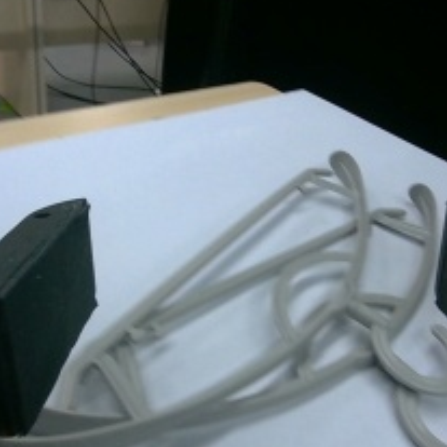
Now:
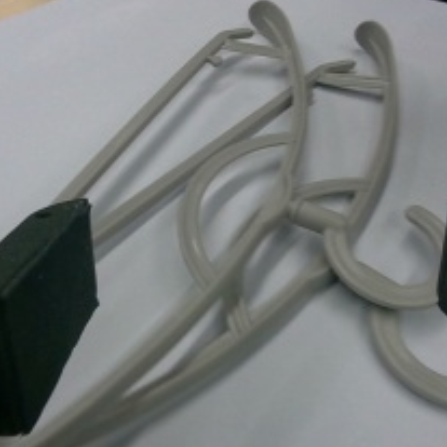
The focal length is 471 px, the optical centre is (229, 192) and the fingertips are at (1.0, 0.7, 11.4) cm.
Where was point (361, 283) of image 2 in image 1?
[395, 367]
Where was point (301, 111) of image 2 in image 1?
[363, 238]
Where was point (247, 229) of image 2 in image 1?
[318, 313]
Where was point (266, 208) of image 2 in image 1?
[333, 301]
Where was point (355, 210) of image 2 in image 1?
[394, 319]
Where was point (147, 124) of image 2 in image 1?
[249, 224]
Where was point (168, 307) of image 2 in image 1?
[256, 353]
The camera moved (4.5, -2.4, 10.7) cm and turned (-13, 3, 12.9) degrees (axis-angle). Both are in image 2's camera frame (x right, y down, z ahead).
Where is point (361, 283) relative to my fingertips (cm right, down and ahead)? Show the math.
Same point in image 1: (395, 367)
Lens distortion: small
Without the rotation = (395, 367) rotated by (13, -3, -12.9) degrees = (382, 217)
Shift in y = 217 - 283 = -66 px
Pixels from centre = 217 - 192 = 25 px
Depth = (focal length × move down - pixels from centre × move ahead) / shift = (471 × (-2.4) - 25 × 10.7) / (-66) = (-1130.4 - 267.5) / (-66) = -1397.9 / (-66) = 21.2 cm
Right of the camera = (x - centre x) × depth / focal length = (361 - 229) × 21.2 / 471 = 5.9 cm
Down from the camera = (y - centre y) × depth / focal length = (283 - 192) × 21.2 / 471 = 4.1 cm
Offset = (right, down, depth) - fingertips = (5.9, 4.1, 21.2) - (1.0, 0.7, 11.4) = (4.9, 3.4, 9.8) cm
Between the fingers? no
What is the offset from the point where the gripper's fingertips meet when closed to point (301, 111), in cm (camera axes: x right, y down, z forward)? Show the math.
Same point in image 1: (363, 238)
Lens distortion: small
Without the rotation = (363, 238) rotated by (13, -3, -12.9) degrees = (333, 103)
Shift in x = 333 - 301 = 32 px
Pixels from centre = 333 - 229 = 104 px
Depth = (focal length × move right - pixels from centre × move ahead) / shift = (471 × 4.5 - 104 × 10.7) / 32 = (2119.5 - 1112.8) / 32 = 1006.7 / 32 = 31.5 cm
Right of the camera = (x - centre x) × depth / focal length = (301 - 229) × 31.5 / 471 = 4.8 cm
Down from the camera = (y - centre y) × depth / focal length = (111 - 192) × 31.5 / 471 = -5.4 cm
Offset = (right, down, depth) - fingertips = (4.8, -5.4, 31.5) - (1.0, 0.7, 11.4) = (3.8, -6.1, 20.1) cm
Between the fingers? no
